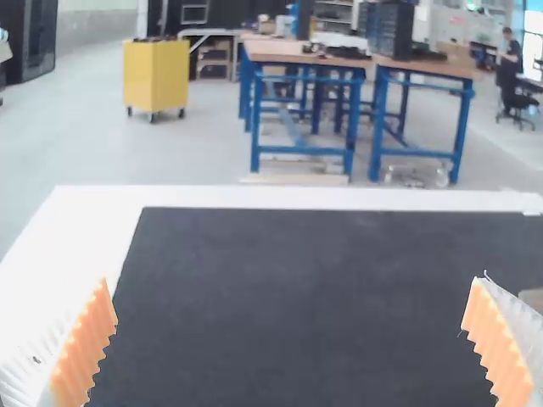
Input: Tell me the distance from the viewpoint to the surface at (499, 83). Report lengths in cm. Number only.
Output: 640.1
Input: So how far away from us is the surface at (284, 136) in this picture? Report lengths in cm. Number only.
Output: 410.5
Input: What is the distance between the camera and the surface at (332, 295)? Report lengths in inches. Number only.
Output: 28.3
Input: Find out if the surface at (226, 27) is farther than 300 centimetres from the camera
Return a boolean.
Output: true
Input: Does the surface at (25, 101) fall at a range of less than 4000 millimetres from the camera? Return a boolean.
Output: false
